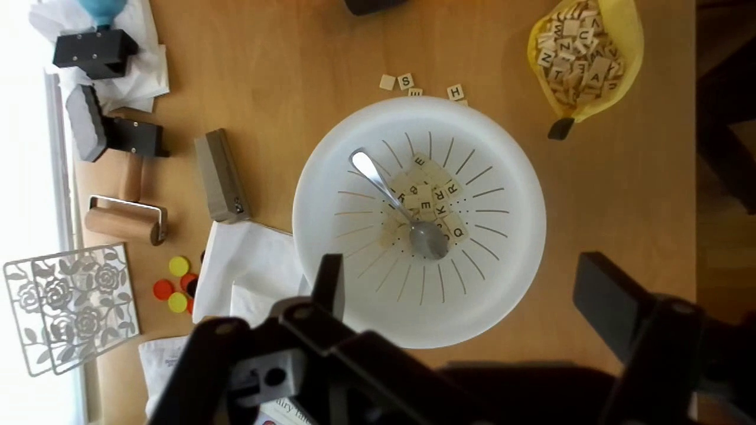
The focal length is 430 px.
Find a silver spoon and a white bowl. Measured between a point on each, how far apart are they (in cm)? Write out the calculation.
Silver spoon: pixel (428, 238), depth ≈ 57.0 cm
White bowl: pixel (507, 260), depth ≈ 49.6 cm
Difference across the image ≈ 8.5 cm
Depth difference = 57.0 − 49.6 = 7.4 cm
Total distance = √(difference across the image² + depth difference²) = √(8.5² + 7.4²) = 11.3 cm
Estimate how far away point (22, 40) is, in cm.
66.9
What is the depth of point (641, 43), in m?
0.499
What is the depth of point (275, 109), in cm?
63.5
